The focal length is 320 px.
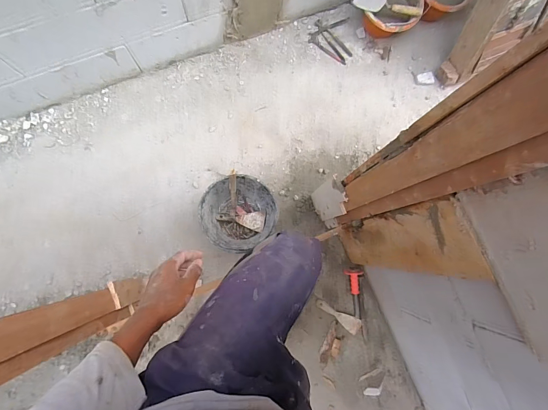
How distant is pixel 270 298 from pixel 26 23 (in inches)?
43.11

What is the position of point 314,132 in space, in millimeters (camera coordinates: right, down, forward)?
(177, -316, 1405)

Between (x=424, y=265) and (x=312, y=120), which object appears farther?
(x=312, y=120)

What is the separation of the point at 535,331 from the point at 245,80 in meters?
1.28

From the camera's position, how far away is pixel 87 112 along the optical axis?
133.9 cm

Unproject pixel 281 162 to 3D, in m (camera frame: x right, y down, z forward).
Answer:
(0.034, -0.182, 1.383)

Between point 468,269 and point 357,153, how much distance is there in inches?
34.14

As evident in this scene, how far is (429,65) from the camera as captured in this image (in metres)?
1.45

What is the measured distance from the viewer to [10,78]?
1.12 m

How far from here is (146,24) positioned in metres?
1.13

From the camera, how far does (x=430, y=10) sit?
1.38 meters

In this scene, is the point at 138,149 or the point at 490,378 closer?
the point at 490,378

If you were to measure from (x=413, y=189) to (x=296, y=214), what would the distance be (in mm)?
776

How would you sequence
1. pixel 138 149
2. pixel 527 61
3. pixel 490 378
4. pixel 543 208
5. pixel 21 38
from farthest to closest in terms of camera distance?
pixel 138 149 > pixel 21 38 > pixel 490 378 > pixel 543 208 > pixel 527 61

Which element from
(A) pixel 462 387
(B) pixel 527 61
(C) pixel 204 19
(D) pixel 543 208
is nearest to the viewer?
(B) pixel 527 61

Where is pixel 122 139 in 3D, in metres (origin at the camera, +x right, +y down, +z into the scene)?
(-0.638, -0.276, 1.351)

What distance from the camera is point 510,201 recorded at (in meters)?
0.46

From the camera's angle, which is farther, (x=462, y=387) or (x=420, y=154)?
(x=462, y=387)

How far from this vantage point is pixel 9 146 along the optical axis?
1.30 meters

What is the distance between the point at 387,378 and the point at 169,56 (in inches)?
62.95

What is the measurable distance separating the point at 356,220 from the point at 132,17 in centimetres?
99.7

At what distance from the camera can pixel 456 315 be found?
759mm

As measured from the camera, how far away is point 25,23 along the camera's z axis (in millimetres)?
952
